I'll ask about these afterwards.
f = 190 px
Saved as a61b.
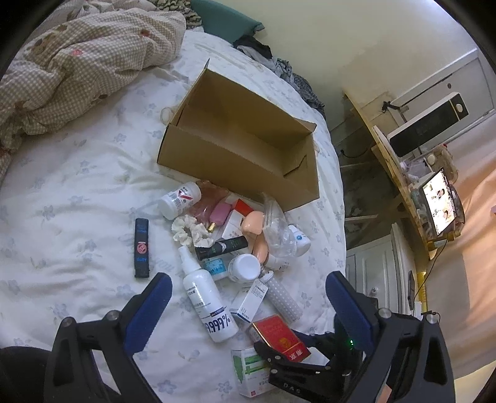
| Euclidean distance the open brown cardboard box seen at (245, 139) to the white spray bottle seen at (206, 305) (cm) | 34.8 |
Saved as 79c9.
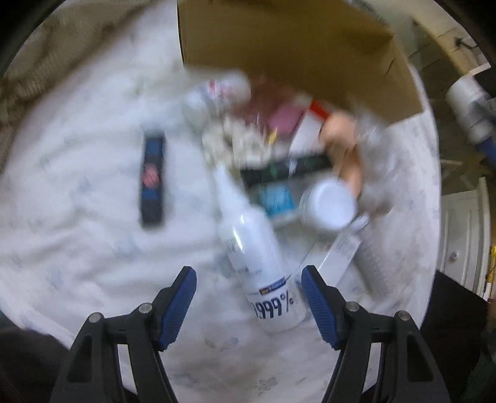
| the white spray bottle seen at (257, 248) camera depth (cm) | 12.2 |
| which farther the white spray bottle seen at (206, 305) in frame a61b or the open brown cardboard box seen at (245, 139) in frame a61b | open brown cardboard box |
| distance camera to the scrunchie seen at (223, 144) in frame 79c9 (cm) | 13.9 |
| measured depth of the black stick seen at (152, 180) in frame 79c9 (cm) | 12.8 |
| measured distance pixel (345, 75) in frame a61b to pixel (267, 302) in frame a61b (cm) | 120.9 |
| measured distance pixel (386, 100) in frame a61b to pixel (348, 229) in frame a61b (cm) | 89.5 |
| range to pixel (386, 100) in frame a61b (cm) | 79.5 |
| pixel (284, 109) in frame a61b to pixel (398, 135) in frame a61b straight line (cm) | 53.2 |
